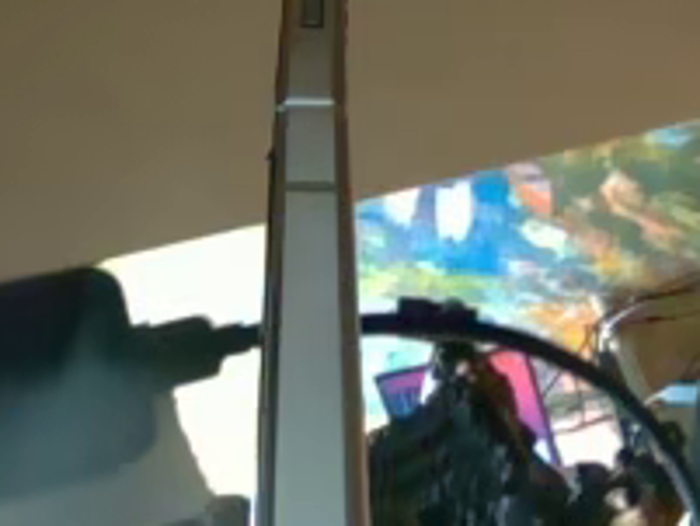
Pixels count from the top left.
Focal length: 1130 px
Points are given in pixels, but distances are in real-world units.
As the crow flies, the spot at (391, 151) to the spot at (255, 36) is 13 cm.
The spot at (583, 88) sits 80 cm from the camera.
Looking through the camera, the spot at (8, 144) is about 84 cm away.
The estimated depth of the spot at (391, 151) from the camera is 83 cm.
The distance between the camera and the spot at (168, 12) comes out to 79 cm.
